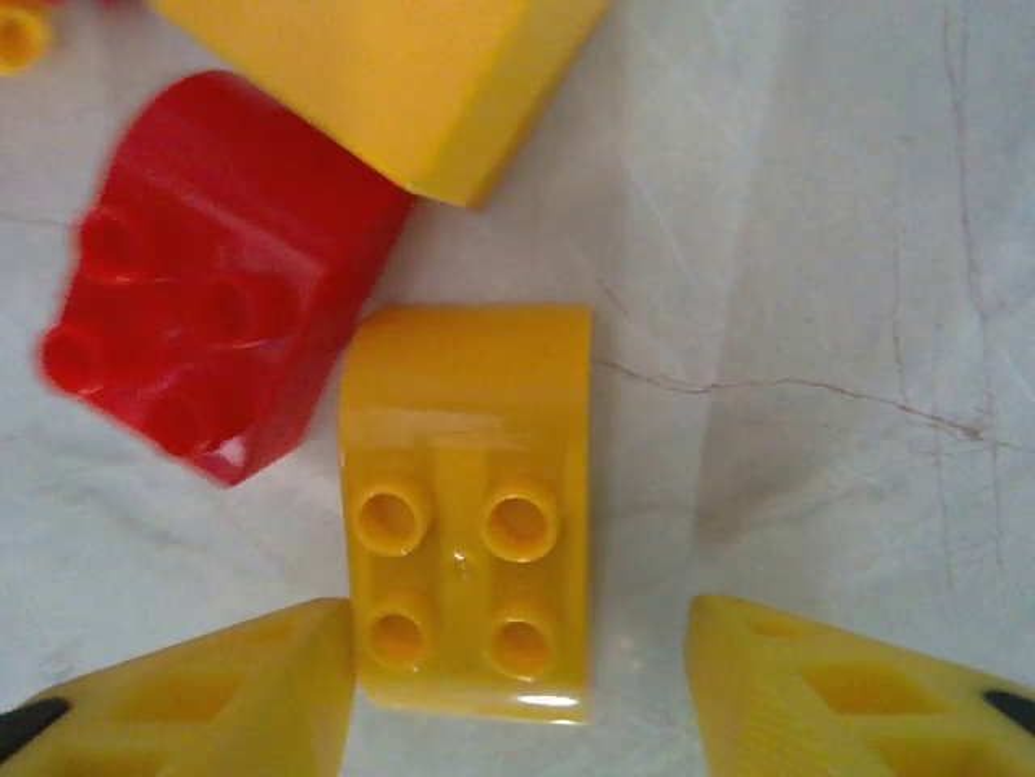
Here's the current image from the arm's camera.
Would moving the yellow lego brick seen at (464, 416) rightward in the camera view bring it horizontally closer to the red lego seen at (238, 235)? no
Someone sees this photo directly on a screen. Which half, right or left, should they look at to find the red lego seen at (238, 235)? left
